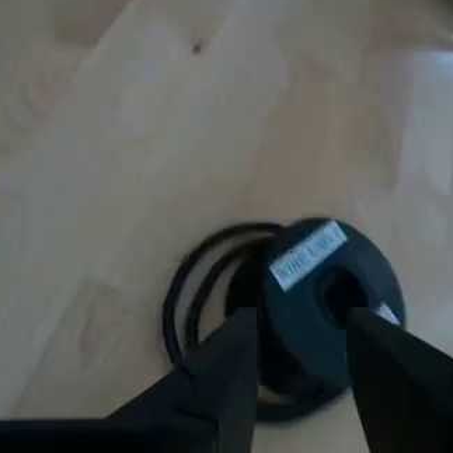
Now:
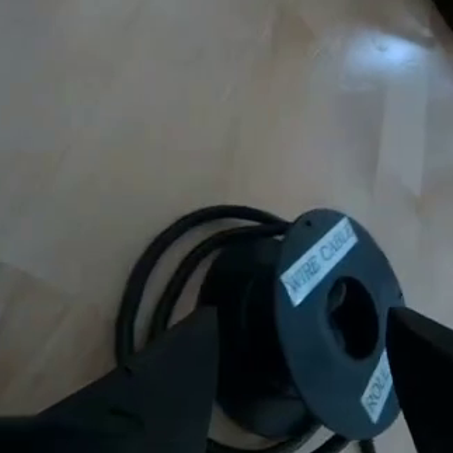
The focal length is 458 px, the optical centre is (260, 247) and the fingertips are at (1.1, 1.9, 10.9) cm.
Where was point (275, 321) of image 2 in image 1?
[267, 302]
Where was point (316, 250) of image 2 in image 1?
[303, 248]
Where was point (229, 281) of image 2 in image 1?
[246, 278]
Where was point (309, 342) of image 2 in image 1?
[297, 317]
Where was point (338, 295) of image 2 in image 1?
[328, 282]
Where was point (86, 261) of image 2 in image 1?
[141, 272]
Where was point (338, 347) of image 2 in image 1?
[328, 321]
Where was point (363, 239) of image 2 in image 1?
[354, 237]
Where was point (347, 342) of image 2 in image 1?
[336, 318]
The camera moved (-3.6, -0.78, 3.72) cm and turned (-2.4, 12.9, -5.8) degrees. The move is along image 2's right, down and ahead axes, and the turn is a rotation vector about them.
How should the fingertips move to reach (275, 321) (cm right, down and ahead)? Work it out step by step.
Same point in image 1: (267, 302)
Lens distortion: small
With the camera's turn undone = (267, 302) rotated by (2.4, -12.9, 5.8) degrees = (158, 279)
Parallax in x = 158 - 275 = -117 px
Pixels from centre = 158 - 260 = -102 px
Depth = (focal length × move right - pixels from centre × move ahead) / parallax = (458 × (-3.6) - (-102) × 3.72) / (-117) = (-1648.8 - (-379.44)) / (-117) = -1269.36 / (-117) = 10.8 cm
Right of the camera = (x - centre x) × depth / focal length = (275 - 260) × 10.8 / 458 = 0.4 cm
Down from the camera = (y - centre y) × depth / focal length = (321 - 247) × 10.8 / 458 = 1.7 cm
Offset = (right, down, depth) - fingertips = (0.4, 1.7, 10.8) - (1.1, 1.9, 10.9) = (-0.7, -0.2, -0.1) cm
Between the fingers? yes
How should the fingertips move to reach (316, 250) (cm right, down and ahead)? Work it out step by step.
Same point in image 1: (303, 248)
Lens distortion: small
With the camera's turn undone = (303, 248) rotated by (2.4, -12.9, 5.8) degrees = (200, 228)
Parallax in x = 200 - 316 = -116 px
Pixels from centre = 200 - 260 = -60 px
Depth = (focal length × move right - pixels from centre × move ahead) / parallax = (458 × (-3.6) - (-60) × 3.72) / (-116) = (-1648.8 - (-223.2)) / (-116) = -1425.6 / (-116) = 12.3 cm
Right of the camera = (x - centre x) × depth / focal length = (316 - 260) × 12.3 / 458 = 1.5 cm
Down from the camera = (y - centre y) × depth / focal length = (250 - 247) × 12.3 / 458 = 0.1 cm
Offset = (right, down, depth) - fingertips = (1.5, 0.1, 12.3) - (1.1, 1.9, 10.9) = (0.4, -1.8, 1.4) cm
Between the fingers? no
